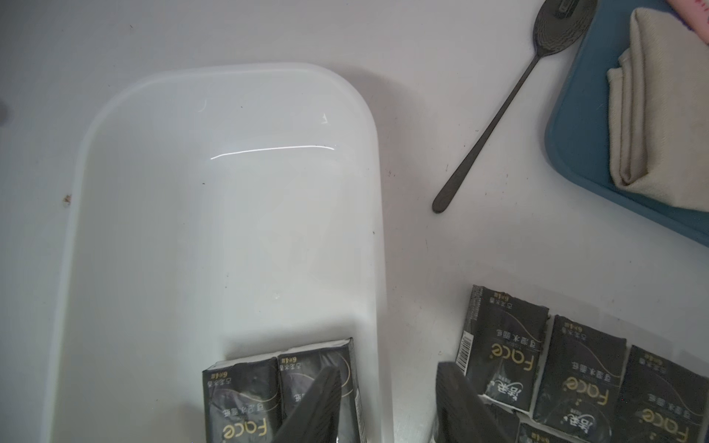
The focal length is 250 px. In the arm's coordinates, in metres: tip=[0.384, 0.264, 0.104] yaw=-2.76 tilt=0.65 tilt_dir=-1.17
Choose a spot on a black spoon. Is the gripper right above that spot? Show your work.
Black spoon: pixel (565, 17)
Going straight down, the gripper lands at: (372, 327)
Offset right in the picture: about 0.154 m
Offset up in the picture: about 0.229 m
Picture right, in the arm's axes = (cos(yaw), sin(yaw)) = (cos(-2.76), sin(-2.76)) = (-0.928, -0.372)
Picture up, in the arm's axes = (-sin(yaw), cos(yaw)) = (0.372, -0.928)
Move = offset right * picture right + offset up * picture up = 0.154 * (-0.928, -0.372) + 0.229 * (0.372, -0.928) = (-0.058, -0.270) m
Goal = tip + move = (0.384, 0.264) + (-0.058, -0.270) = (0.326, -0.006) m
Length of the move = sqrt((-0.058)^2 + (-0.270)^2) = 0.276 m
Lined up (within 0.02 m)? 0.276 >= 0.02, so no
